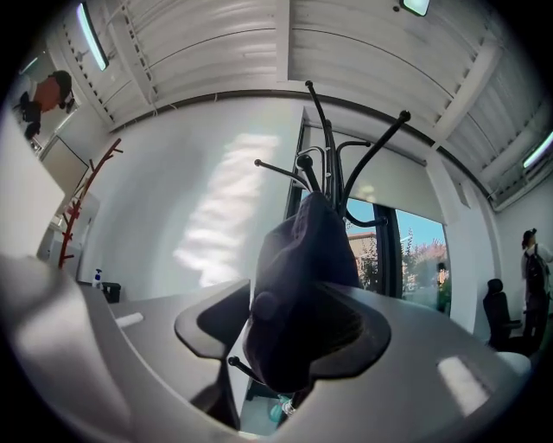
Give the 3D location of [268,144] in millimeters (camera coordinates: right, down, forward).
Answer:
(-58, -432, 693)

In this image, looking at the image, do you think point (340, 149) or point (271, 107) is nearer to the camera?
point (340, 149)

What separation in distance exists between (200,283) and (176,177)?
573 mm

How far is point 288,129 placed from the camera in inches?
29.98

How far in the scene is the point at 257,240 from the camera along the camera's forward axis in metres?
0.468

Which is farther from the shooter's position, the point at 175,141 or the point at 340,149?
the point at 175,141

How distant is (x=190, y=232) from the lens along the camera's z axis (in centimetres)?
47.8

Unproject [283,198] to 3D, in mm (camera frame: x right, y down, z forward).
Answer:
(23, -85, 541)

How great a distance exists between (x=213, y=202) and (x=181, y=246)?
231 millimetres

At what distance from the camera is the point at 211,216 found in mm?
508

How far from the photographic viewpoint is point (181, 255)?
437 millimetres

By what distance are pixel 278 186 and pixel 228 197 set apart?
0.225m

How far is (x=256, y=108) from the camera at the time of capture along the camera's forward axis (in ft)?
2.979

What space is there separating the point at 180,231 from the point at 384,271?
112.3 centimetres

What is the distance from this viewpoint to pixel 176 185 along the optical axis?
22.64 inches

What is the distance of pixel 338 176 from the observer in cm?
26.4

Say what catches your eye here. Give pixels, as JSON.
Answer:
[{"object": "cap", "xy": [308, 285]}]

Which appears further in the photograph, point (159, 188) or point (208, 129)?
point (208, 129)
